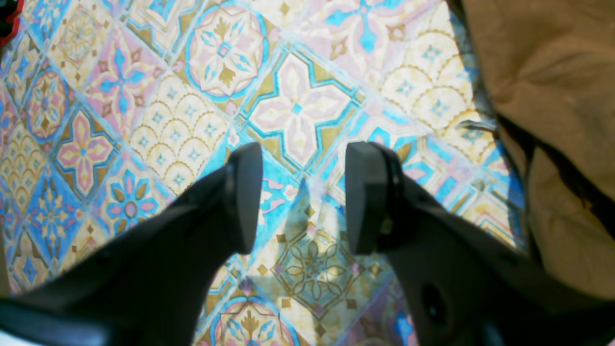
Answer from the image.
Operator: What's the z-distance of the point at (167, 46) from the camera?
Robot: Around 25.2 cm.
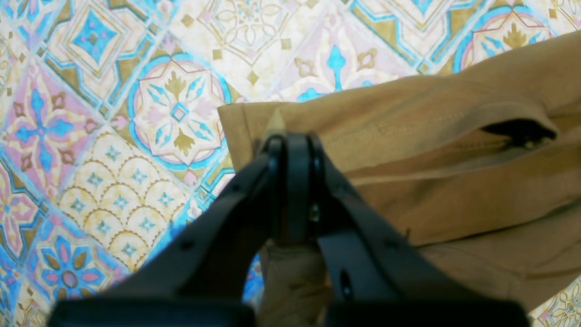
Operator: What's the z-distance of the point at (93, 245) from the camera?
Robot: Around 21.4 cm.
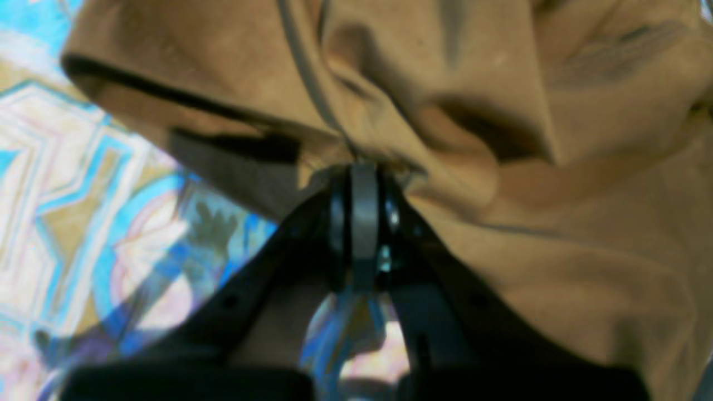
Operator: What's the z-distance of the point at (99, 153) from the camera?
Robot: Around 9.3 cm.
